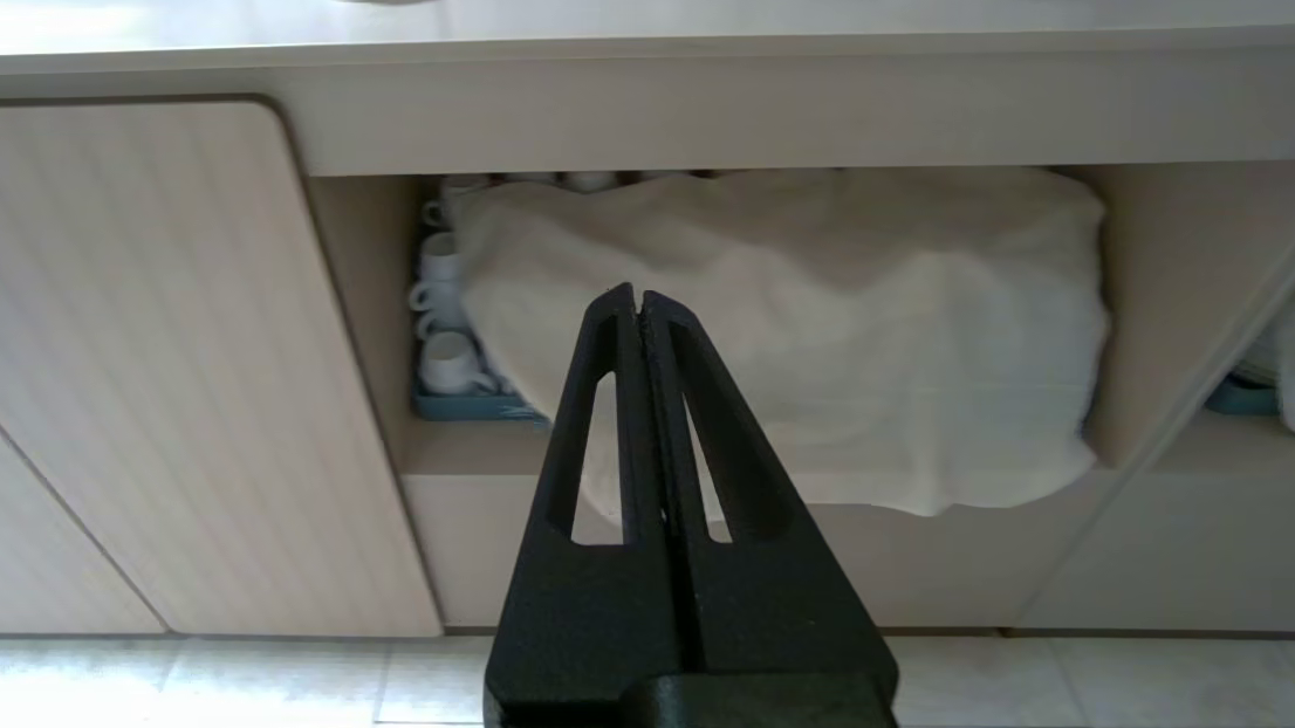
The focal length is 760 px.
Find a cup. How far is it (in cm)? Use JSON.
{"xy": [454, 376], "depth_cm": 88.5}
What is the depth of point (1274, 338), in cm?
82.3
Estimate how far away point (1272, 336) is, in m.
0.825
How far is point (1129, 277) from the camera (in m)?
0.806
